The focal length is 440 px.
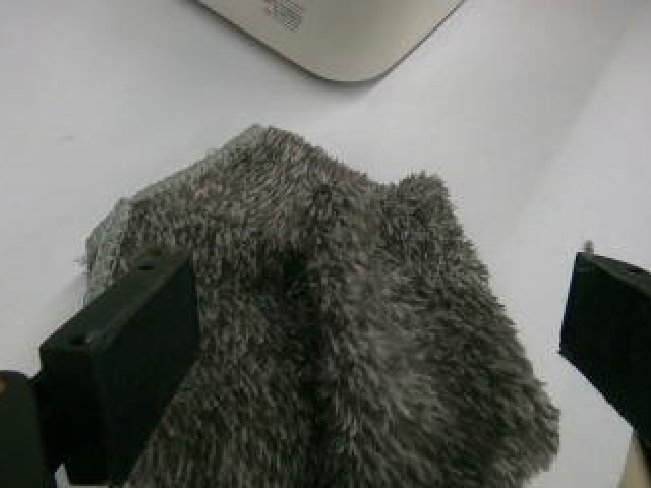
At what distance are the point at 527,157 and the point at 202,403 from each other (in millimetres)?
193

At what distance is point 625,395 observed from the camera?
0.078m

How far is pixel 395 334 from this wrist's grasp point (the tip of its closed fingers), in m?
0.017

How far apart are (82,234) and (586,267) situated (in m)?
0.168

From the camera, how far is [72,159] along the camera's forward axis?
0.186m

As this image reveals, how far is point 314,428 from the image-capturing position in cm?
11.2

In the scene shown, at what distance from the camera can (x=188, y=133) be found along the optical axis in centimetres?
19.9

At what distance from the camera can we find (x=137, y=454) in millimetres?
71

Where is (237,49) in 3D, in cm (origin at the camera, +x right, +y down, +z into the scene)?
(-4.5, -9.9, 22.7)

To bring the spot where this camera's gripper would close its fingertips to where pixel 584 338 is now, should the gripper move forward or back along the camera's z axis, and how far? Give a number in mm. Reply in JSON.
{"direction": "back", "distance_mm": 25}

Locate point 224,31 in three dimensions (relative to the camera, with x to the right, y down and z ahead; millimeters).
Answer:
(-52, -111, 231)

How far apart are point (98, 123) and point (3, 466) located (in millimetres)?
177

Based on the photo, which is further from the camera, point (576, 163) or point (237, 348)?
point (576, 163)

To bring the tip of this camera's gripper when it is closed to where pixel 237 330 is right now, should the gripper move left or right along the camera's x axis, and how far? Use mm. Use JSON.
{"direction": "left", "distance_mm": 38}

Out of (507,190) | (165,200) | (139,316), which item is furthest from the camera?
(507,190)

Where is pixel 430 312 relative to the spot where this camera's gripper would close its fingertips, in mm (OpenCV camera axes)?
(17, 13, 16)

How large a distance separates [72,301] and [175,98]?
102 millimetres

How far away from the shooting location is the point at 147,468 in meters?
0.104

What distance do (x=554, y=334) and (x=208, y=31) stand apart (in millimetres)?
220

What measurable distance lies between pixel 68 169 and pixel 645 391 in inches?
7.94

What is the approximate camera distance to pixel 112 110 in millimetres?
199

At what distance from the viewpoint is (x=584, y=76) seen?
0.844 feet

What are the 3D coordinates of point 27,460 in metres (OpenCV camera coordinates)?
(-0.033, 0.024, 0.050)

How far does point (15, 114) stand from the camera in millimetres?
192

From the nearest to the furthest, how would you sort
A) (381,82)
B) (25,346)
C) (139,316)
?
(139,316)
(25,346)
(381,82)

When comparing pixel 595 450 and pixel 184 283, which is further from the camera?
pixel 595 450
